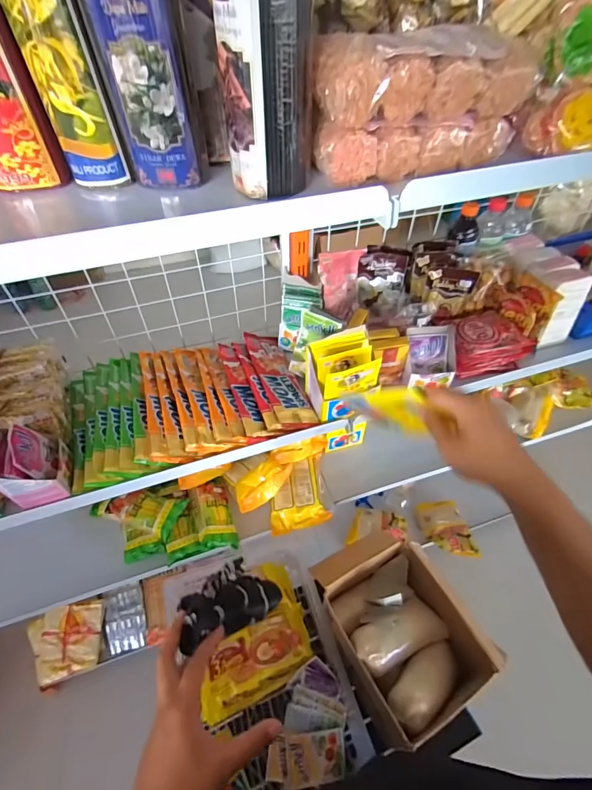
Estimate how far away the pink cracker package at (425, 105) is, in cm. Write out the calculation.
Edge pixels: (313, 99), (539, 81)
Actual size ≈ 23.9 cm
Apparent size = √((539 − 313)² + (99 − 81)²) = 227 px
Focal length ≈ 390 px
Depth = focal length × actual size / apparent size = 390 × 23.9 / 227 = 41.1 cm
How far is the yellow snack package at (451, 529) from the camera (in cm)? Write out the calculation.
Edge pixels: (416, 506), (479, 555)
Actual size ≈ 26.9 cm
Apparent size = √((479 − 416)² + (555 − 506)²) = 80 px
Depth = focal length × actual size / apparent size = 390 × 26.9 / 80 = 131.1 cm
